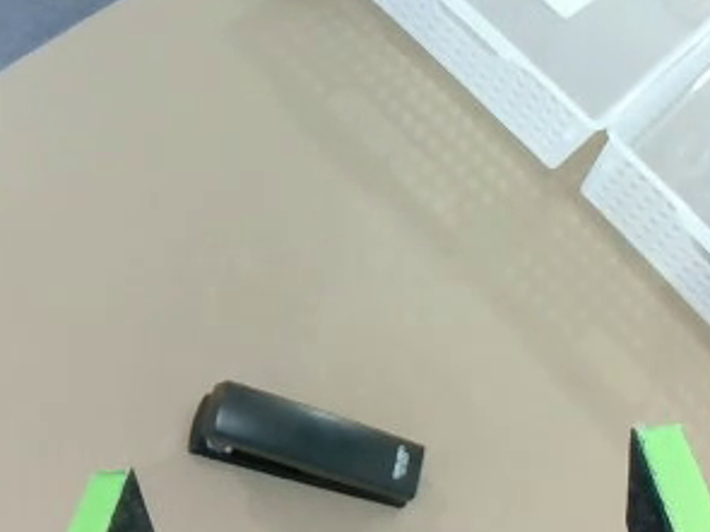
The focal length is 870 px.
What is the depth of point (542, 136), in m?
0.54
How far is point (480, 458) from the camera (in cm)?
47.1
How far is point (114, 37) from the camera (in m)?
0.55
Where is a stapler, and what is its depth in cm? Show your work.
Position in the image: (306, 446)
Edge pixels: (195, 413), (419, 477)
Span in the image = √((419 − 195)² + (477 − 413)²) = 233 px
Physical span ≈ 11.7 cm
Depth = focal length × physical span ÷ span in the image = 870 × 11.7 ÷ 233 = 43.7 cm
